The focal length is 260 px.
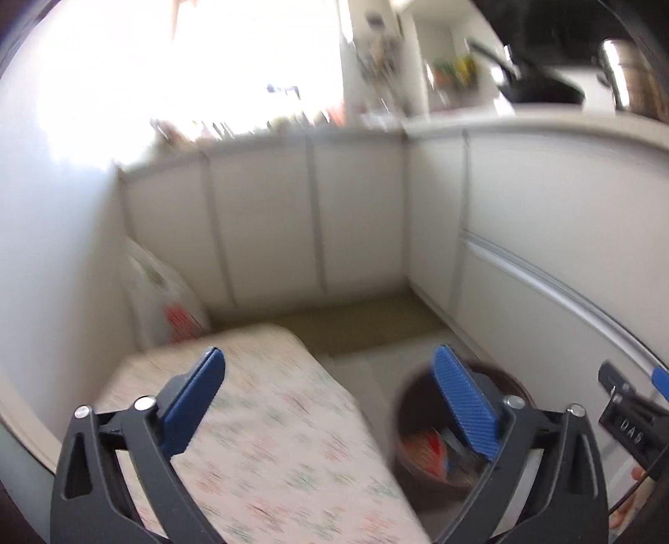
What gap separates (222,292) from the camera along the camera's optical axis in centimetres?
104.6

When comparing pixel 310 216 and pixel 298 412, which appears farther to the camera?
pixel 310 216

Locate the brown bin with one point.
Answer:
(426,468)

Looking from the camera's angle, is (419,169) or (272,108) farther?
(272,108)

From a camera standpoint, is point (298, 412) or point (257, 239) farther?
point (257, 239)

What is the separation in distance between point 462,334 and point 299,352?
0.583 metres

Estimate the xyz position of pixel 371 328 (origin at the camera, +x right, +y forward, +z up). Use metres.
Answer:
(0.165, 1.010, -0.207)

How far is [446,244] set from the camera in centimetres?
82.8

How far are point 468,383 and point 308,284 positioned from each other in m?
1.055

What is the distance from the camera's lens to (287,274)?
1.080m

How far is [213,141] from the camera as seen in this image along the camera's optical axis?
794mm

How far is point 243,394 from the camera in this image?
1.420ft

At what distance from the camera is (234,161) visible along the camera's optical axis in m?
0.849

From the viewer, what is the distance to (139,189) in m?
0.785

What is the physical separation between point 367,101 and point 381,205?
81.1 cm

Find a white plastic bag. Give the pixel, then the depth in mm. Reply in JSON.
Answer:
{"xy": [167, 301], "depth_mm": 808}

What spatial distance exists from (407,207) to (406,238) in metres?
0.141

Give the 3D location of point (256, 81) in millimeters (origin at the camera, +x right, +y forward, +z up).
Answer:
(-449, 1206, 1206)

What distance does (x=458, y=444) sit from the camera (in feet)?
1.458
